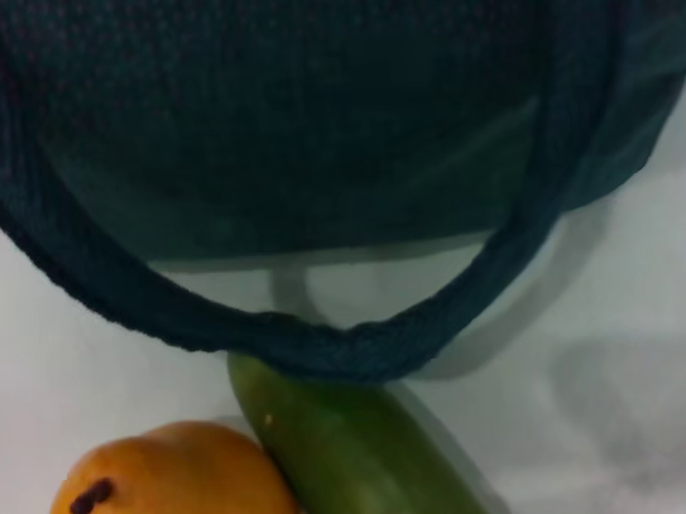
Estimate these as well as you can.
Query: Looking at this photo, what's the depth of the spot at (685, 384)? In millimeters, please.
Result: Roughly 266 mm from the viewpoint.
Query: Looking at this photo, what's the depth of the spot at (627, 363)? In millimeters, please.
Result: Roughly 271 mm from the viewpoint.
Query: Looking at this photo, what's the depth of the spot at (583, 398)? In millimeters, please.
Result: Roughly 271 mm from the viewpoint.
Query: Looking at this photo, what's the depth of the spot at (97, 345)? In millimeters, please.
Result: Roughly 324 mm from the viewpoint.
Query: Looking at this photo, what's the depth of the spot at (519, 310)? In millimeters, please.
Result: Roughly 282 mm from the viewpoint.
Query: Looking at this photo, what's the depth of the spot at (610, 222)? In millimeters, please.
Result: Roughly 282 mm from the viewpoint.
